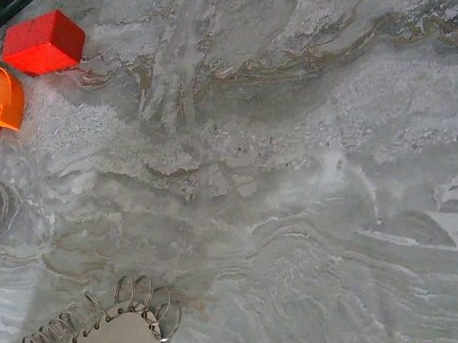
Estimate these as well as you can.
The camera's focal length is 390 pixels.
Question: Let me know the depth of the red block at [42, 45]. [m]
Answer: 0.290

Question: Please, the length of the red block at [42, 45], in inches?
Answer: 2.7

